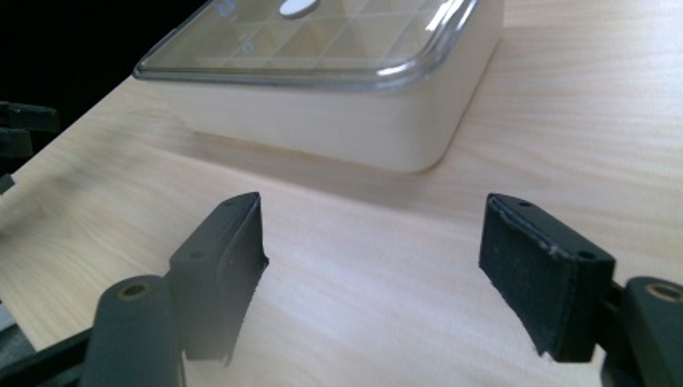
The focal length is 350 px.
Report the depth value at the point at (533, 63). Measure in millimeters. 272mm
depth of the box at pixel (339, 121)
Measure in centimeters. 22.2cm
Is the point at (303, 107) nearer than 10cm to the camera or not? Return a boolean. false
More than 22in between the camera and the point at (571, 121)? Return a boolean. false
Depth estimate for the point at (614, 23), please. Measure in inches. 10.6in
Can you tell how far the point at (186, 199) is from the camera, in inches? 12.1in
